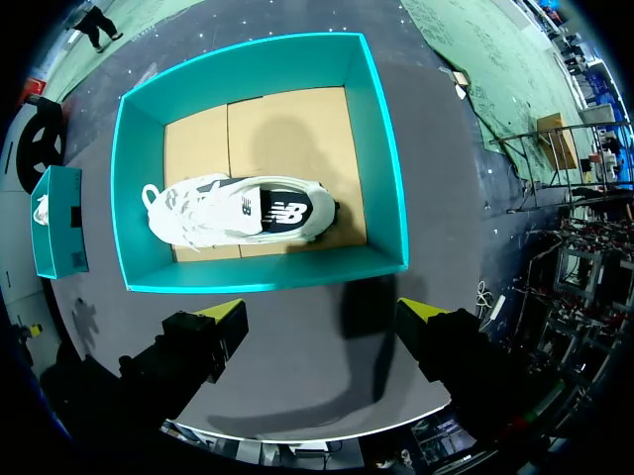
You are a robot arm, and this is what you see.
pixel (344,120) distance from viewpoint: 32 cm.
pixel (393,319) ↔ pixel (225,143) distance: 44 cm.
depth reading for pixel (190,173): 31 cm.
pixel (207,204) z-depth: 23 cm.
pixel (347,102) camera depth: 31 cm.
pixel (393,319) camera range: 36 cm.
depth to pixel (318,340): 36 cm.
